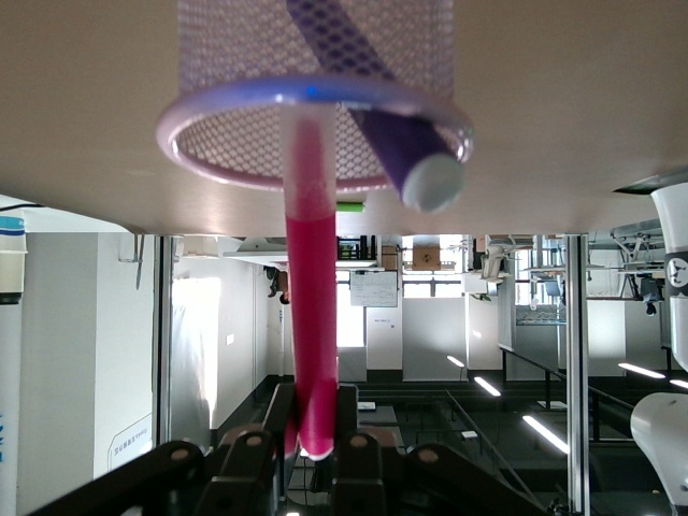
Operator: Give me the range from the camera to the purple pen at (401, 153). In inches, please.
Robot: ~3.6 in
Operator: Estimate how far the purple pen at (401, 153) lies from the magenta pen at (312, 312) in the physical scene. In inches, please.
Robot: ~2.3 in
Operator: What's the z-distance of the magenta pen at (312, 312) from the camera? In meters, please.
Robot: ~0.129 m
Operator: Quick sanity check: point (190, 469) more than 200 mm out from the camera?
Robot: no
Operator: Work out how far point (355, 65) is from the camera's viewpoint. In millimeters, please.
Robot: ~97 mm
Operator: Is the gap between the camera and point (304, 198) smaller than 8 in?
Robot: yes
